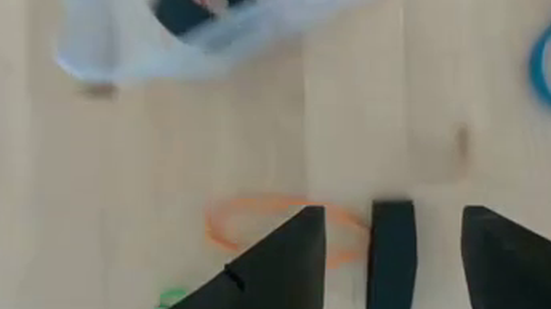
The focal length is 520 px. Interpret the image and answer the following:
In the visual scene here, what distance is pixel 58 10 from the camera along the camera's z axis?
0.266 m

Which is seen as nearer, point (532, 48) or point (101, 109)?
point (532, 48)

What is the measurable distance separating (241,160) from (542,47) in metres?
0.143

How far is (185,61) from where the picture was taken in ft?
0.831

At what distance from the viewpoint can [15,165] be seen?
26.7 centimetres

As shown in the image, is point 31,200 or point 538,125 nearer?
point 538,125

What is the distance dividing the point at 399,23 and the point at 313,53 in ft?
0.137

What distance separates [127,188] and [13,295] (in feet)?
0.247

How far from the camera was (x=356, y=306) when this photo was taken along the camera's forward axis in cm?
22.8

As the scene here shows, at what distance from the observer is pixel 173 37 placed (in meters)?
0.255

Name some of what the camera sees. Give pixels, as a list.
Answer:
- short black band (390,258)
- thin orange band (263,226)

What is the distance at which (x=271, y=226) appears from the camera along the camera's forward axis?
0.792 feet

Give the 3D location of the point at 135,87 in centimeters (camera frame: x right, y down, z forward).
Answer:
(-6.6, -3.3, 25.9)

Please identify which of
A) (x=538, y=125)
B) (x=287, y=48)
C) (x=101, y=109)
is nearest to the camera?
(x=538, y=125)

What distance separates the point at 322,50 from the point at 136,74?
9.1cm

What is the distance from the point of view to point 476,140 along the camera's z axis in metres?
0.215

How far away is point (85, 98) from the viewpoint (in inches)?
10.36

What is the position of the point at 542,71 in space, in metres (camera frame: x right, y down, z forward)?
(0.114, -0.036, 0.209)
